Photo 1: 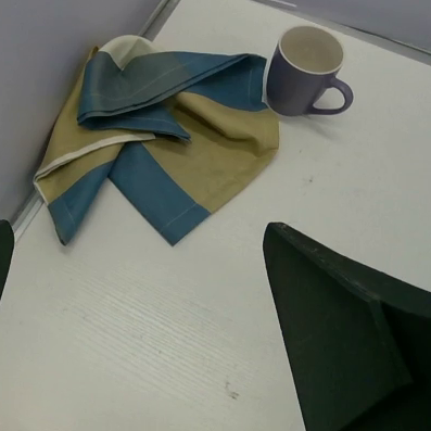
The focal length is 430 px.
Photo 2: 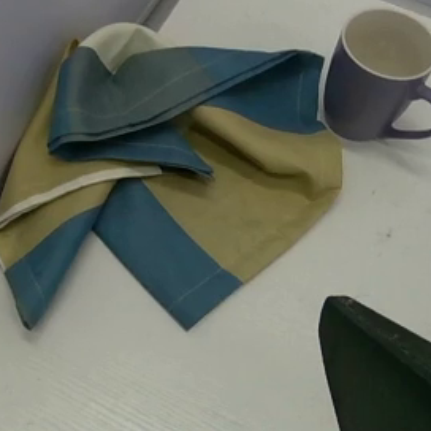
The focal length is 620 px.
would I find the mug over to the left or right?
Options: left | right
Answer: right
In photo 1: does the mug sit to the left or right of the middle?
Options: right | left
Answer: right
